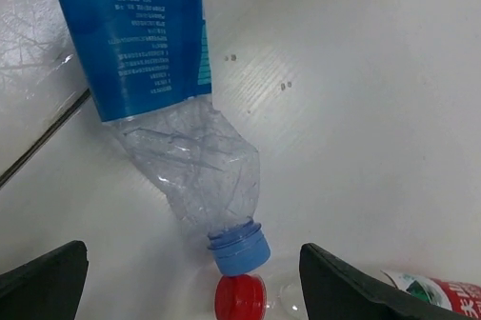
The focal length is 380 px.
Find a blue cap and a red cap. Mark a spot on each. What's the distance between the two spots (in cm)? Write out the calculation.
Blue cap: pixel (239, 246), depth ≈ 20.5 cm
Red cap: pixel (239, 300), depth ≈ 20.3 cm
Offset in the image plane ≈ 2.9 cm
Depth offset = 20.5 - 20.3 = 0.2 cm
Distance = √(offset in the image plane² + depth offset²) = √(2.9² + 0.2²) = 2.9 cm
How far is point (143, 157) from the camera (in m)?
0.21
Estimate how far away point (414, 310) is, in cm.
8.0
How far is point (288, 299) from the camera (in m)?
0.26
